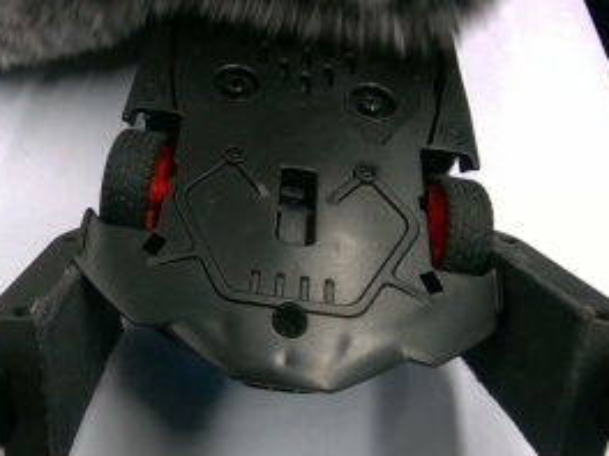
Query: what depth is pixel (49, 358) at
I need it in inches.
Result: Roughly 2.4 in from the viewpoint.
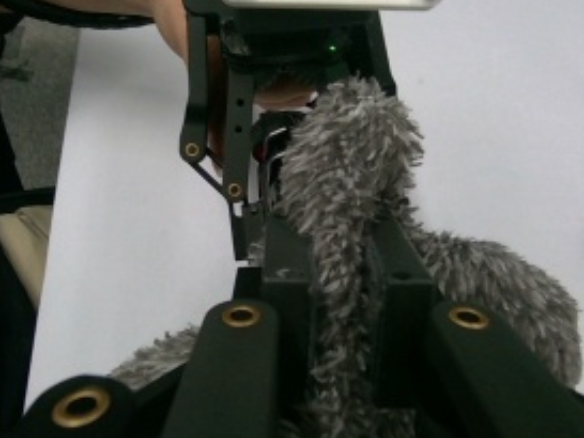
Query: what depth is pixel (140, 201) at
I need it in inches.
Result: Roughly 11.2 in from the viewpoint.
